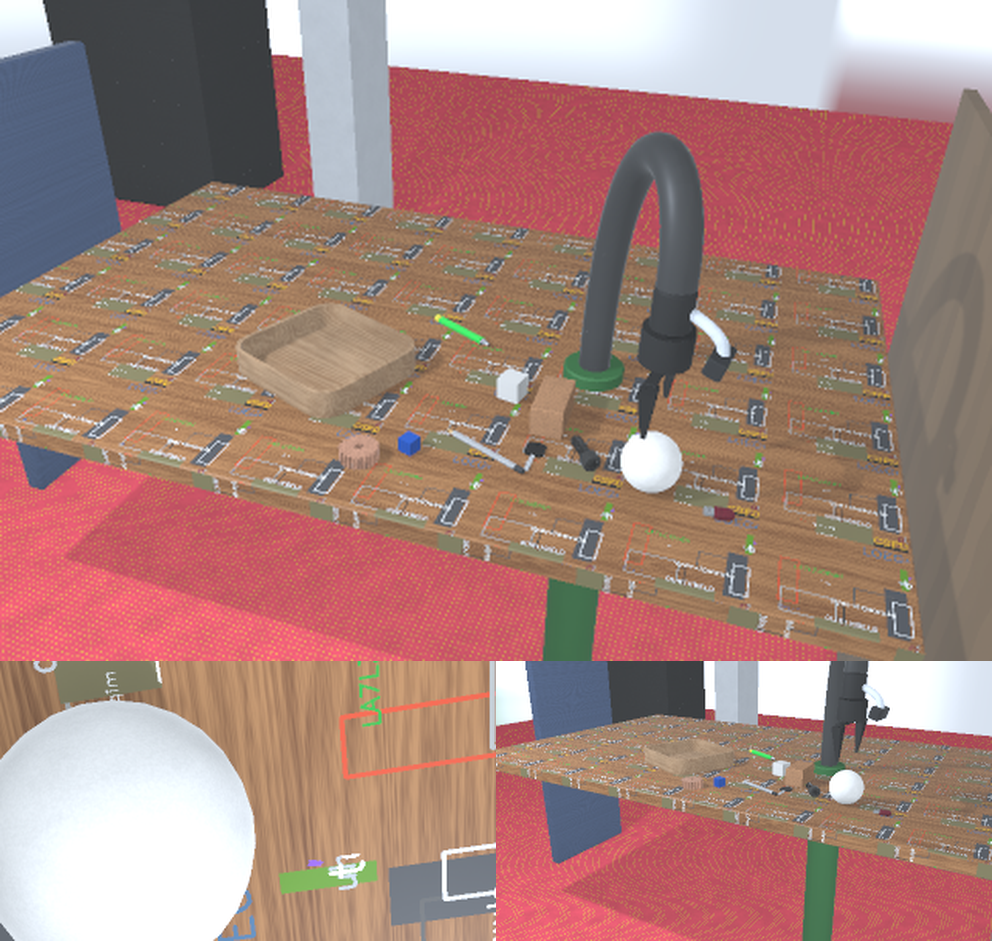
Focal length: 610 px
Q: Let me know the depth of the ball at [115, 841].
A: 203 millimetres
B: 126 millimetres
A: B
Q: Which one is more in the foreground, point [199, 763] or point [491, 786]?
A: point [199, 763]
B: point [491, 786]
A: A
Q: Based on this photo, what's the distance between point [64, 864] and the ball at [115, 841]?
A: 12 millimetres
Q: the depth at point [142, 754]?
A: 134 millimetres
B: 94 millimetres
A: A
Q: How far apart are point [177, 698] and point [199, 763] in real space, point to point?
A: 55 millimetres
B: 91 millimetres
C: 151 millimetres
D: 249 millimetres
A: A
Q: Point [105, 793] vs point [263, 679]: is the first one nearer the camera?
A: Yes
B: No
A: A
